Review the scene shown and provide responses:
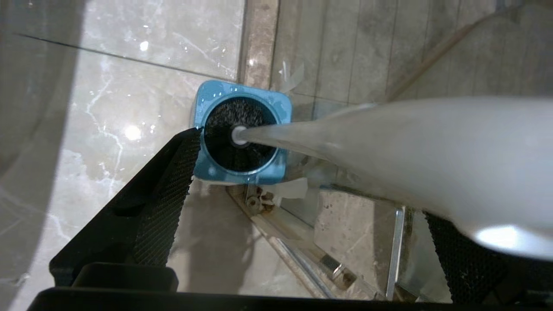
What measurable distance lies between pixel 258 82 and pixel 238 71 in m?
0.05

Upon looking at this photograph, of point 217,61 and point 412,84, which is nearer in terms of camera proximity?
point 217,61

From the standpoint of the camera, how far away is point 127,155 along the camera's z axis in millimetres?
393

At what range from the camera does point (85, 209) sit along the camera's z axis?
0.38 m

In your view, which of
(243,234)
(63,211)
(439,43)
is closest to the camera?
(63,211)

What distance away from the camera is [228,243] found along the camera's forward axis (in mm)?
449

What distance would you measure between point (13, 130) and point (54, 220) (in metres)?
0.13

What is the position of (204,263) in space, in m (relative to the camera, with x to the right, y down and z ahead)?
(-0.113, 0.168, 0.434)

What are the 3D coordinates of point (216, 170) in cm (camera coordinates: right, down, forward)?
(-5.8, 1.3, 26.9)

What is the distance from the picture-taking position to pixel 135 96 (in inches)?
15.59

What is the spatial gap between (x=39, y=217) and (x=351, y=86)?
1.669 feet

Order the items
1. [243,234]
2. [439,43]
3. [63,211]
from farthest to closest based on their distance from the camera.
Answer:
[439,43] > [243,234] > [63,211]

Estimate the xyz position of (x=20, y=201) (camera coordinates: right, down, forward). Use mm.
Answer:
(-327, 57, 353)

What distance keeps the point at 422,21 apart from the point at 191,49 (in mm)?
466

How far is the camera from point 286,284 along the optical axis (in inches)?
19.04

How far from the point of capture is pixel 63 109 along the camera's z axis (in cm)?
36.8

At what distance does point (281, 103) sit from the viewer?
0.952 feet

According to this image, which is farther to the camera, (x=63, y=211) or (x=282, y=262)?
(x=282, y=262)

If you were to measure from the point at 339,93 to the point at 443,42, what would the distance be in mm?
284

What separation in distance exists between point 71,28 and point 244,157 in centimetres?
31.1

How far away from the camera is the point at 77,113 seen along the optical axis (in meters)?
0.37

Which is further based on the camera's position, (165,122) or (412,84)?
(412,84)

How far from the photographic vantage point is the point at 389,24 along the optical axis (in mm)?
535
